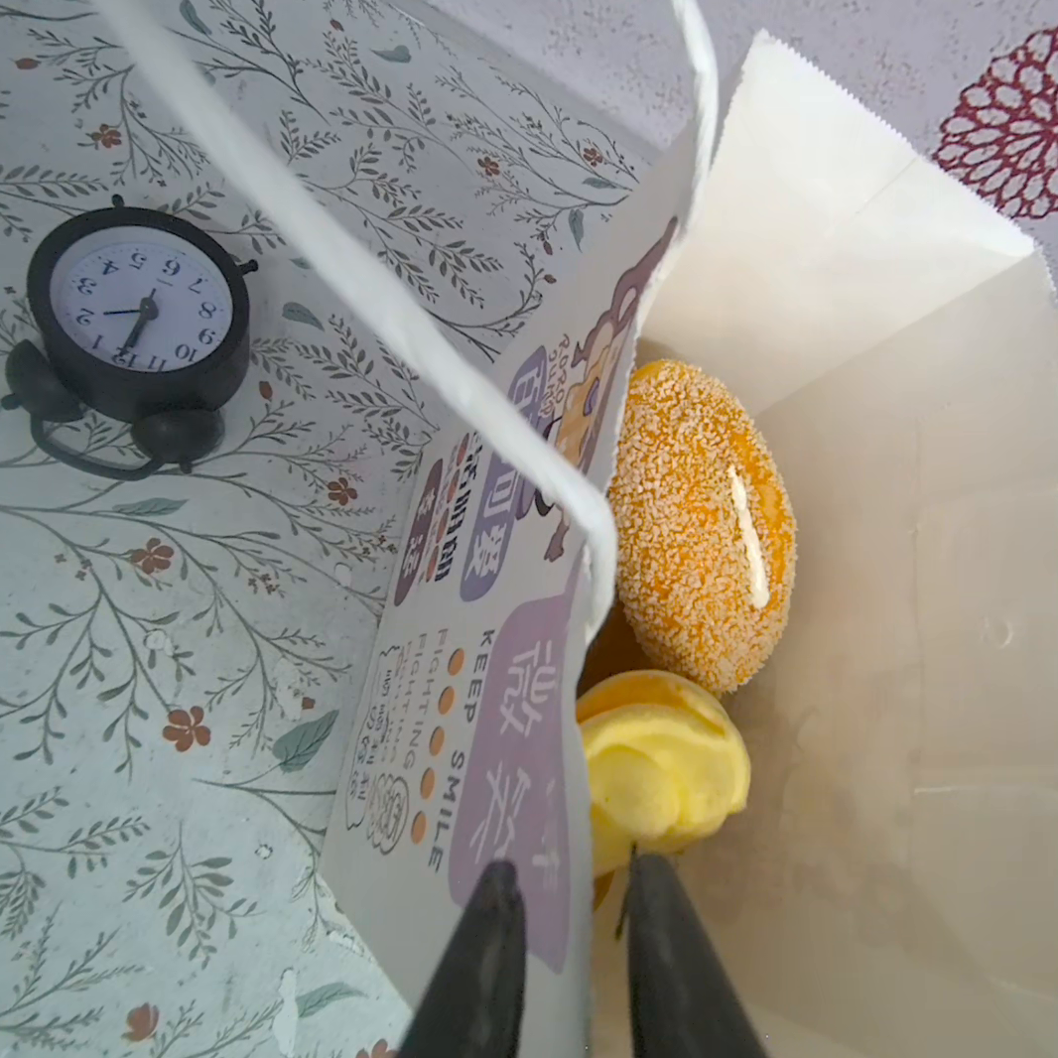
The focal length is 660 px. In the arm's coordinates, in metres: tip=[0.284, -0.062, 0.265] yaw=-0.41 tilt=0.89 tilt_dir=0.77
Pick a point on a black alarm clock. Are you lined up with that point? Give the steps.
Black alarm clock: pixel (135, 286)
Going straight down, the gripper lands at: (580, 899)
Gap right in the image ≈ -0.120 m
Gap up in the image ≈ 0.217 m
Image right, in the arm's axes = (cos(yaw), sin(yaw)) = (cos(-0.41), sin(-0.41)) = (0.917, -0.399)
Image up, in the arm's axes = (-sin(yaw), cos(yaw)) = (0.399, 0.917)
Move = gap right · image right + gap up · image up = -0.120 · (0.917, -0.399) + 0.217 · (0.399, 0.917) = (-0.023, 0.247) m
Target = tip + move = (0.284, -0.062) + (-0.023, 0.247) = (0.261, 0.185) m
Distance to move = √((-0.023)² + 0.247²) = 0.248 m
Lined up (within 0.02 m)? 0.248 ≥ 0.02, so no
